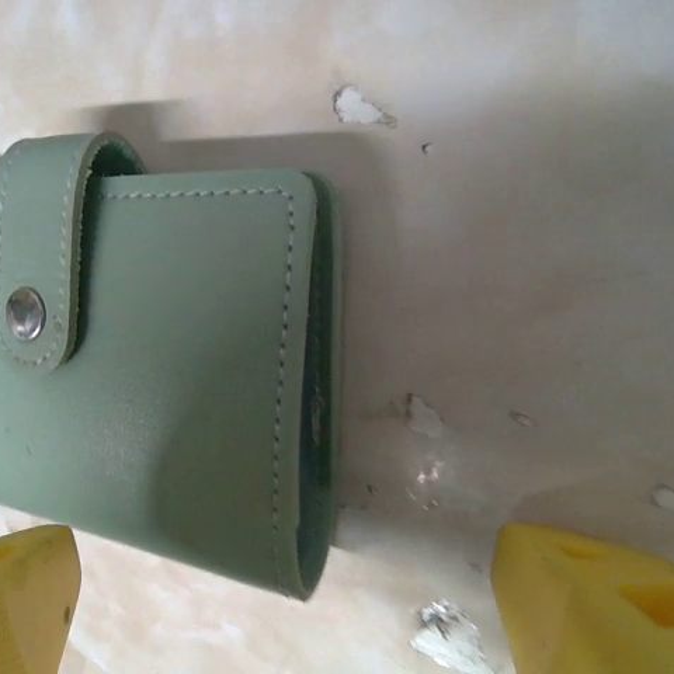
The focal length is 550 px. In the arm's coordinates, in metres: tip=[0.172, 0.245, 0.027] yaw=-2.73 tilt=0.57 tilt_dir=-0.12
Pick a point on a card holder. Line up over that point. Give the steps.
Card holder: pixel (156, 407)
Going straight down, the gripper lands at: (286, 551)
Gap right in the picture ≈ -0.024 m
Gap up in the picture ≈ 0.022 m
Picture right, in the arm's axes = (cos(yaw), sin(yaw)) = (cos(-2.73), sin(-2.73)) = (-0.916, -0.400)
Picture up, in the arm's axes = (-sin(yaw), cos(yaw)) = (0.400, -0.916)
Move = gap right × picture right + gap up × picture up = -0.024 × (-0.916, -0.400) + 0.022 × (0.400, -0.916) = (0.031, -0.011) m
Goal = tip + move = (0.172, 0.245) + (0.031, -0.011) = (0.203, 0.234) m
Distance to move = √(0.031² + (-0.011)²) = 0.033 m
Already lined up (within 0.02 m)? 0.033 ≥ 0.02, so no
